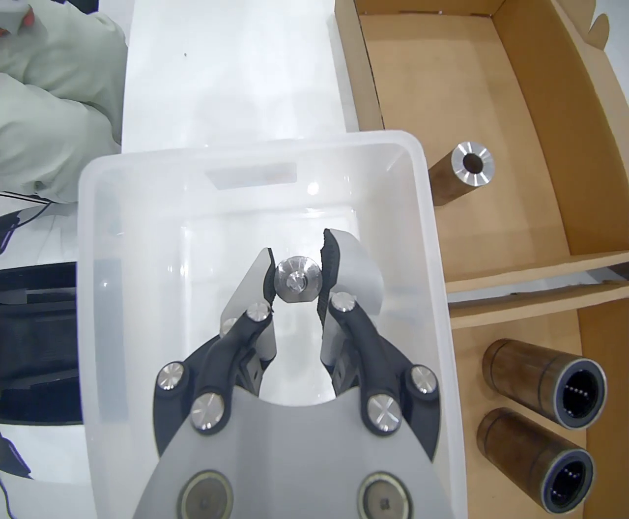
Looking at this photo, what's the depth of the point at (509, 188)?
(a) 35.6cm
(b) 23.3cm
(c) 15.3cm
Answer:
(b) 23.3cm
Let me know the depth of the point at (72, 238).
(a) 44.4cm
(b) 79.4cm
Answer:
(a) 44.4cm
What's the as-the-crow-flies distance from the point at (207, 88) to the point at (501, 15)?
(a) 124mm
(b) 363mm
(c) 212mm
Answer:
(b) 363mm
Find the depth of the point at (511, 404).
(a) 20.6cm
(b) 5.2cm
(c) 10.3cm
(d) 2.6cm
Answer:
(a) 20.6cm
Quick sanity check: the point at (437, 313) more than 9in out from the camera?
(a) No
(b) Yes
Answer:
(a) No
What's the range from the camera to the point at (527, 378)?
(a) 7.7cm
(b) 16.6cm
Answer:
(b) 16.6cm
